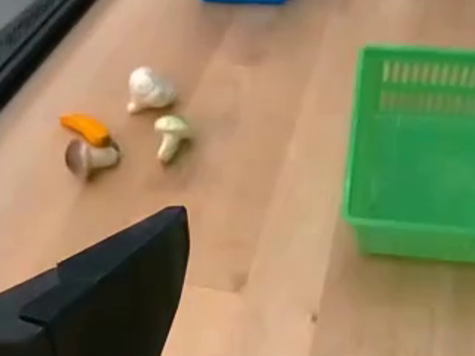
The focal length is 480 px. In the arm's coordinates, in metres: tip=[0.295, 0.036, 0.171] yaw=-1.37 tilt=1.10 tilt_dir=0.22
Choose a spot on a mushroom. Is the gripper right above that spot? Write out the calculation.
Mushroom: at (172, 127)
Spot straight below the gripper: below the picture
Error right in the picture ≈ -0.109 m
Error up in the picture ≈ 0.193 m
Picture right, in the arm's axes = (cos(yaw), sin(yaw)) = (cos(-1.37), sin(-1.37)) = (0.199, -0.980)
Picture up, in the arm's axes = (-sin(yaw), cos(yaw)) = (0.980, 0.199)
Move = error right × picture right + error up × picture up = -0.109 × (0.199, -0.980) + 0.193 × (0.980, 0.199) = (0.167, 0.145) m
Target = tip + move = (0.295, 0.036) + (0.167, 0.145) = (0.462, 0.181) m
Distance to move = √(0.167² + 0.145²) = 0.221 m
Lined up (within 0.02 m)? 0.221 ≥ 0.02, so no
